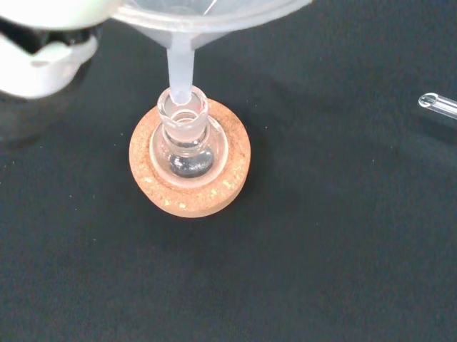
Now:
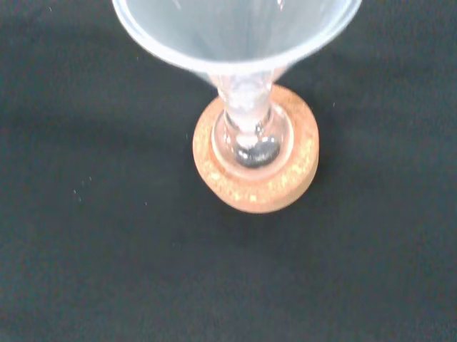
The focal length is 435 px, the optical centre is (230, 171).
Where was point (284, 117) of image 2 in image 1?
[221, 134]
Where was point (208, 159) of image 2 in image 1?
[144, 163]
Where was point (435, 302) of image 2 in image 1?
[328, 316]
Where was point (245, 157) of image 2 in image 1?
[180, 166]
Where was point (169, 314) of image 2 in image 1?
[82, 308]
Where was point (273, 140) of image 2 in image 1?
[208, 154]
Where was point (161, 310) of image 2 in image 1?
[74, 303]
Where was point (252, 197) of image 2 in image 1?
[181, 204]
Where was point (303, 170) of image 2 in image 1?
[232, 186]
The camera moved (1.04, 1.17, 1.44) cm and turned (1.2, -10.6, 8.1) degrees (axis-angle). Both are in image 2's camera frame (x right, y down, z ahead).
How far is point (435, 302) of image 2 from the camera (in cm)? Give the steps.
Same point in image 1: (328, 316)
Lens distortion: small
With the camera's turn undone = (328, 316) rotated by (-1.2, 10.6, -8.1) degrees = (440, 314)
Shift in y = 314 − 302 = 12 px
Pixels from centre = 314 − 171 = 143 px
Depth = (focal length × move down − pixels from centre × move ahead) ÷ shift = (435 × 1.17 − 143 × 1.44) ÷ 12 = (508.95 − 205.92) ÷ 12 = 303.03 ÷ 12 = 25.3 cm
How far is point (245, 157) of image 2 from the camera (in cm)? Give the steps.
Same point in image 1: (180, 166)
Lens distortion: small
With the camera's turn undone = (180, 166) rotated by (-1.2, 10.6, -8.1) degrees = (261, 176)
Shift in y = 176 − 157 = 19 px
Pixels from centre = 176 − 171 = 5 px
Depth = (focal length × move down − pixels from centre × move ahead) ÷ shift = (435 × 1.17 − 5 × 1.44) ÷ 19 = (508.95 − 7.2) ÷ 19 = 501.75 ÷ 19 = 26.4 cm
